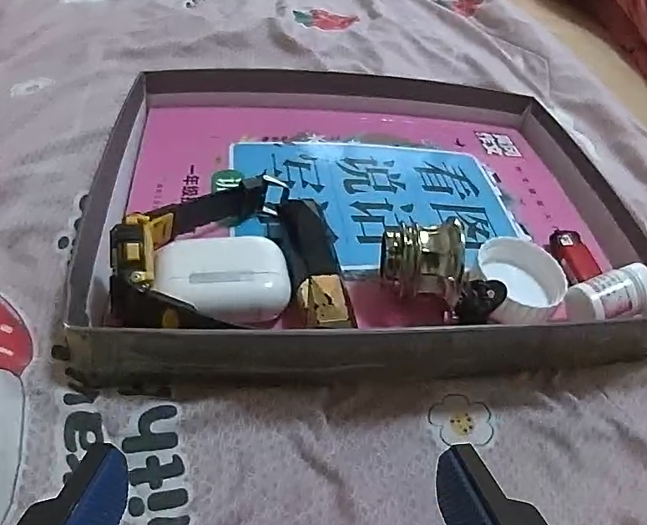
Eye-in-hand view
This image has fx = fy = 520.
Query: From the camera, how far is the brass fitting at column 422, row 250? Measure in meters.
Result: 0.213
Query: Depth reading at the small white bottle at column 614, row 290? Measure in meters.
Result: 0.216
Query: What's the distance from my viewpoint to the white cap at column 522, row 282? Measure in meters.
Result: 0.246
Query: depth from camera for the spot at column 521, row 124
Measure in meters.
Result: 0.376
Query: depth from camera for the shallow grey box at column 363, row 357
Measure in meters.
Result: 0.195
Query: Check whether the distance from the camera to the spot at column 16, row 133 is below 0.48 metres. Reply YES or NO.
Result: YES.
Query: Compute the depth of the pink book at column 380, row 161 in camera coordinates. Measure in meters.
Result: 0.314
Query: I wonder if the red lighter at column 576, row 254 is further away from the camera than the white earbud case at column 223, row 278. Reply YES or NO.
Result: YES.
